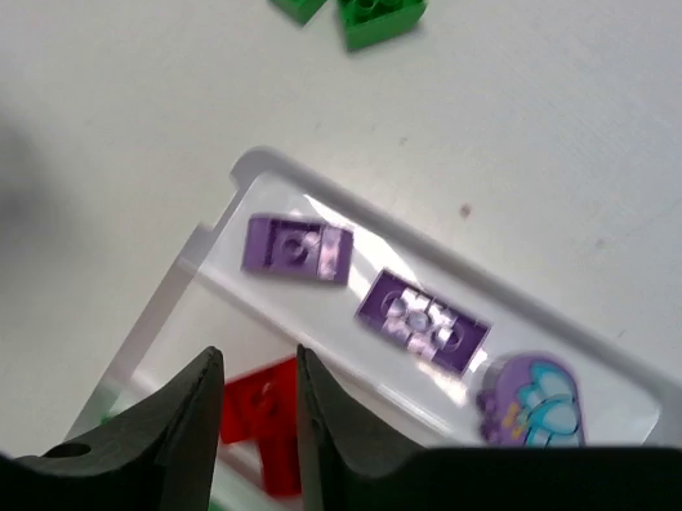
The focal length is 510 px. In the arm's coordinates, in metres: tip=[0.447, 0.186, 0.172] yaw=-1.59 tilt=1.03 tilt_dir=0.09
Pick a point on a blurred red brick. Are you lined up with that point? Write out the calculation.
Blurred red brick: pixel (267, 405)
Going straight down, the gripper lands at: (317, 366)
Error right in the image ≈ -0.021 m
Error up in the image ≈ -0.020 m
Image right, in the arm's axes = (cos(yaw), sin(yaw)) = (cos(-1.59), sin(-1.59)) = (-0.019, -1.000)
Image up, in the arm's axes = (-sin(yaw), cos(yaw)) = (1.000, -0.019)
Move = error right * image right + error up * image up = -0.021 * (-0.019, -1.000) + (-0.020) * (1.000, -0.019) = (-0.020, 0.021) m
New position = tip + move = (0.447, 0.186) + (-0.020, 0.021) = (0.427, 0.207) m
Length of the move = sqrt((-0.020)^2 + 0.021^2) = 0.029 m
Lined up (within 0.02 m)? 0.029 >= 0.02, so no
